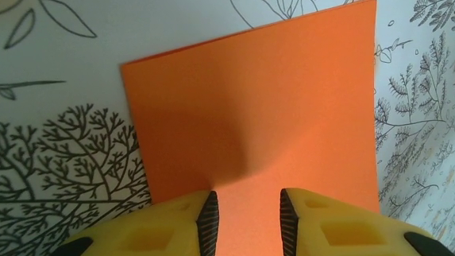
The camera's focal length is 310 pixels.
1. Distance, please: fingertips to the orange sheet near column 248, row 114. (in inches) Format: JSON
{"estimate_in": 1.0}
